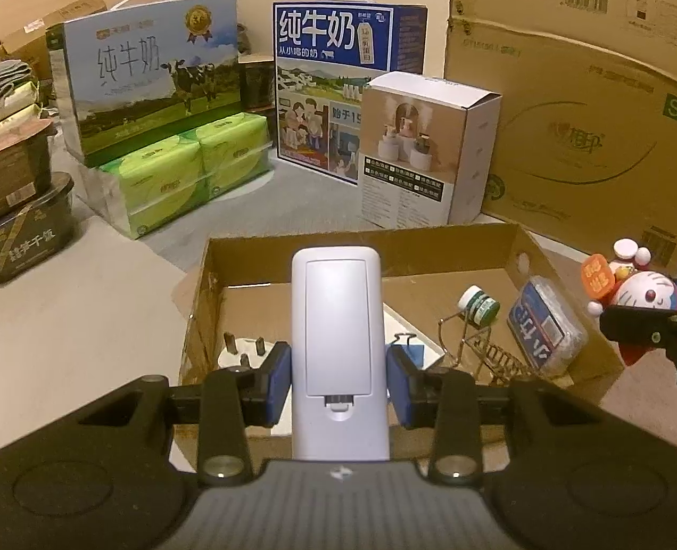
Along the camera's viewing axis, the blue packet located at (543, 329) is 32 cm out.
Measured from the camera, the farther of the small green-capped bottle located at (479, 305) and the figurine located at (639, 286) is the small green-capped bottle.
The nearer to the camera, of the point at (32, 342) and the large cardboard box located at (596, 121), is the point at (32, 342).
